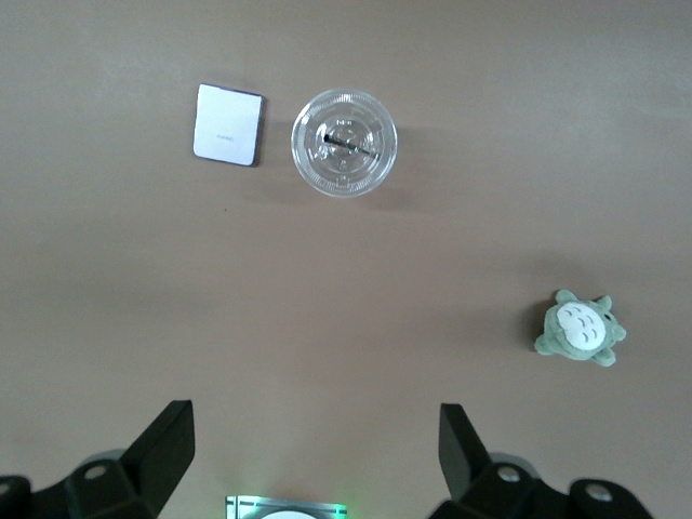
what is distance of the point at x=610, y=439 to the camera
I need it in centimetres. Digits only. 63.0
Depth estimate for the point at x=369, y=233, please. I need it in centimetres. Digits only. 55.5
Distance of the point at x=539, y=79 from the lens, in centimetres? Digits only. 50.2
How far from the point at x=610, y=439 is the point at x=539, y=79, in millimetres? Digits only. 535
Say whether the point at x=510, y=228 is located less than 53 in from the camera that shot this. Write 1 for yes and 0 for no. 1
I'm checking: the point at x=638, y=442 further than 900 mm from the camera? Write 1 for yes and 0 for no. 0
